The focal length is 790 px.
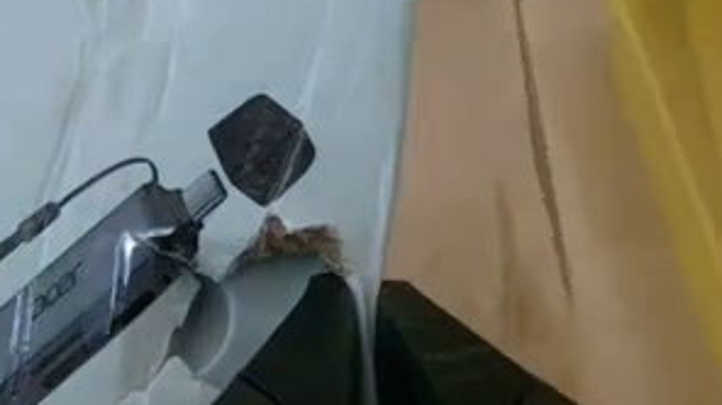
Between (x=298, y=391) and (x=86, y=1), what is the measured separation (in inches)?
2.69

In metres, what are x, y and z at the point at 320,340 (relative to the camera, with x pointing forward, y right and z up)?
(0.085, -0.005, -0.015)

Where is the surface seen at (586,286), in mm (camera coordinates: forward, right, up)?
(222, 60, -23)

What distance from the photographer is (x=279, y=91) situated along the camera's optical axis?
0.110 m

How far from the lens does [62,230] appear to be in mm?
102

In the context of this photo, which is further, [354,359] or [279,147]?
[279,147]

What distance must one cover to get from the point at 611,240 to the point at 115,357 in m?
0.158

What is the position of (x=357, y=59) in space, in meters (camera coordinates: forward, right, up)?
(0.112, -0.001, 0.020)

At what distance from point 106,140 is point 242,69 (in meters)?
0.021

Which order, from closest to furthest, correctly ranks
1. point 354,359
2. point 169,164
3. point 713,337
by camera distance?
point 354,359 < point 169,164 < point 713,337

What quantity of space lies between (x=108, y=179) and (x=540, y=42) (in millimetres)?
161

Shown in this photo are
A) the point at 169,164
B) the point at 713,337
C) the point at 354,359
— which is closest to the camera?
the point at 354,359

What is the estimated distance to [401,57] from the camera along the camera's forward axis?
0.374 ft

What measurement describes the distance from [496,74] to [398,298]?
5.87 inches

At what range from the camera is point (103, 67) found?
0.108 metres

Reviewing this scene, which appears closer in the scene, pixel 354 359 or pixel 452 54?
pixel 354 359

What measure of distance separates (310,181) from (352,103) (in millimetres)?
13

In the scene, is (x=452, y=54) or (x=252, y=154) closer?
(x=252, y=154)

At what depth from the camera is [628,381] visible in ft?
0.709

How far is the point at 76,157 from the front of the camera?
10.4 cm

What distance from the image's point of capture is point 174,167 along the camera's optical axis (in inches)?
4.15

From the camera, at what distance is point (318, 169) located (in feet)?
0.354

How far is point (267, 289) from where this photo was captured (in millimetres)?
104
